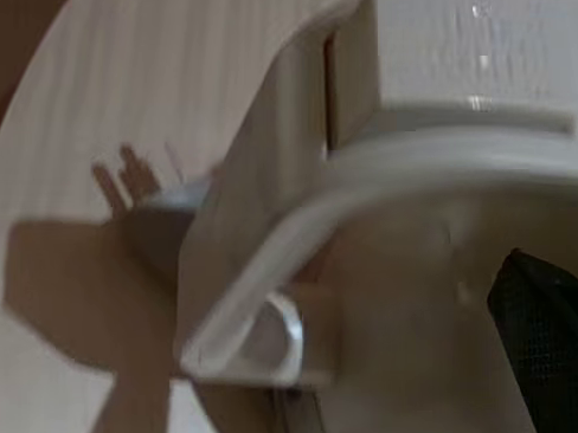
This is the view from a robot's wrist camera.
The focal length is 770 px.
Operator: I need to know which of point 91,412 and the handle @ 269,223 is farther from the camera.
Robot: point 91,412
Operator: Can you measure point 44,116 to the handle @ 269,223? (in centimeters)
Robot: ~19.2 centimeters
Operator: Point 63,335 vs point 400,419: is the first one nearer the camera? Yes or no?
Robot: no
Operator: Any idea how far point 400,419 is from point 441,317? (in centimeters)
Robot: ~3.4 centimeters
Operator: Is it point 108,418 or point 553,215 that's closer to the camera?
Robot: point 553,215
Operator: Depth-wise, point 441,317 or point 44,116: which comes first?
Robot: point 441,317
